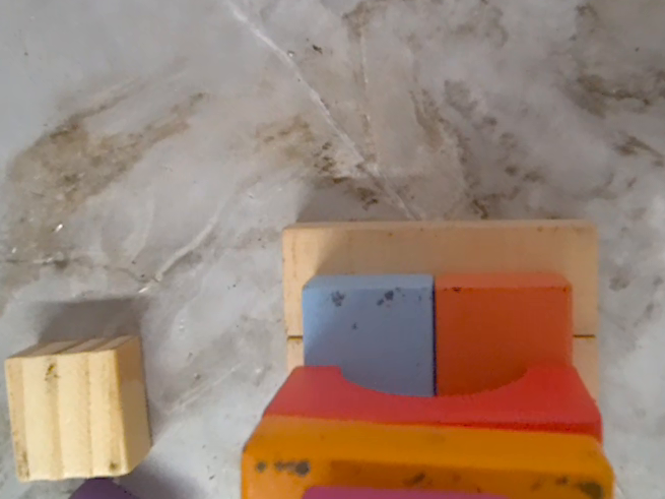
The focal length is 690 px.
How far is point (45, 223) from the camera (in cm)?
18.3
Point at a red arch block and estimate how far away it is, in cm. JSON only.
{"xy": [559, 409], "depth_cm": 12.3}
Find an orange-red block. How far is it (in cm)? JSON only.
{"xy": [501, 329], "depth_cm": 14.7}
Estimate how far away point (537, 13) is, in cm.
17.1
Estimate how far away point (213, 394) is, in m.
0.183
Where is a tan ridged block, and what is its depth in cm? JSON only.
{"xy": [74, 409], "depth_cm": 17.1}
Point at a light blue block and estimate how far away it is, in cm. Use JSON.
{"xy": [369, 334], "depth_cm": 14.9}
